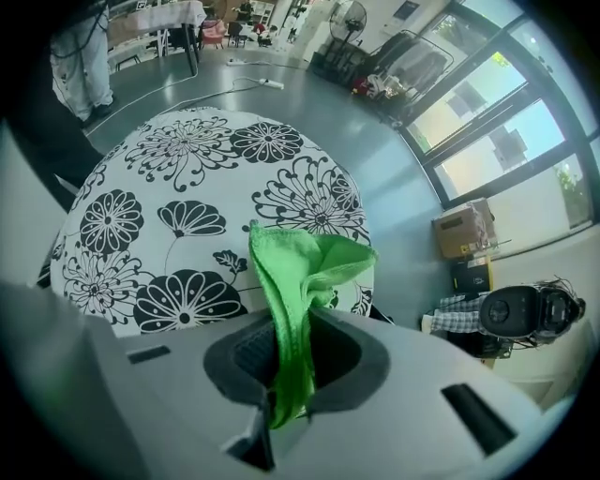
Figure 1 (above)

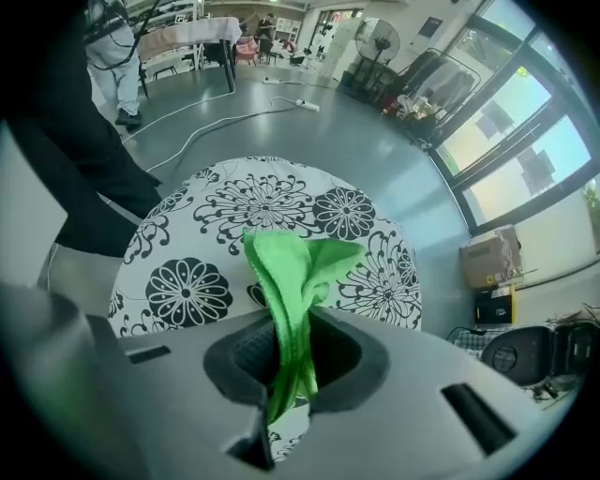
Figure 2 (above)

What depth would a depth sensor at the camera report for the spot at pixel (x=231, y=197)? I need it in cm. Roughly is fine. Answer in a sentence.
The image puts the spot at pixel (x=231, y=197) at a depth of 15 centimeters.
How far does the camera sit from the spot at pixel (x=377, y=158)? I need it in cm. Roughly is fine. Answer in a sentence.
From the viewpoint of this photo, the spot at pixel (x=377, y=158) is 106 centimeters away.
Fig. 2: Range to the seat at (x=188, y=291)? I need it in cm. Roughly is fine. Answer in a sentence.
In camera coordinates, the seat at (x=188, y=291) has a depth of 11 centimeters.
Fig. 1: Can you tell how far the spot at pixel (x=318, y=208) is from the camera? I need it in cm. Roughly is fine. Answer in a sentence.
The image puts the spot at pixel (x=318, y=208) at a depth of 16 centimeters.
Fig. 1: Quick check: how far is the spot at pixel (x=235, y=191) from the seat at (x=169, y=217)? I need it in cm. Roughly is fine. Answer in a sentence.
Going straight from the spot at pixel (x=235, y=191) to the seat at (x=169, y=217) covers 7 centimeters.
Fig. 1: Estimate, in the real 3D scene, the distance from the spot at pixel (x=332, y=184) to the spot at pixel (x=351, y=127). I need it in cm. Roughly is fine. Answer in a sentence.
The actual distance between the spot at pixel (x=332, y=184) and the spot at pixel (x=351, y=127) is close to 150 centimeters.
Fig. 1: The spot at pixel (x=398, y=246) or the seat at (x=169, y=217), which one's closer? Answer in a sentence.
Out of the seat at (x=169, y=217) and the spot at pixel (x=398, y=246), closest to the camera is the seat at (x=169, y=217).
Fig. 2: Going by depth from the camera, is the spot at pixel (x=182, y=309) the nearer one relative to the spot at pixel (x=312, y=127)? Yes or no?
Yes.
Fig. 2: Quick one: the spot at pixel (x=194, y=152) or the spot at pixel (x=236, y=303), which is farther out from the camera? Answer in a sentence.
Of the spot at pixel (x=236, y=303) and the spot at pixel (x=194, y=152), the more remote from the camera is the spot at pixel (x=194, y=152).
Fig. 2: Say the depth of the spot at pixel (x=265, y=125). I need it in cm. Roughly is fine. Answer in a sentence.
The z-distance from the camera to the spot at pixel (x=265, y=125) is 84 centimeters.
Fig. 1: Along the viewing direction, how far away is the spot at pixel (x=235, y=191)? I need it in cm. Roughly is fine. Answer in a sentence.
Seen from the camera, the spot at pixel (x=235, y=191) lies at a depth of 14 centimeters.
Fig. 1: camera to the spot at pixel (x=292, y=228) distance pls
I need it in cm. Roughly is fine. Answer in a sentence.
The camera is separated from the spot at pixel (x=292, y=228) by 15 centimeters.
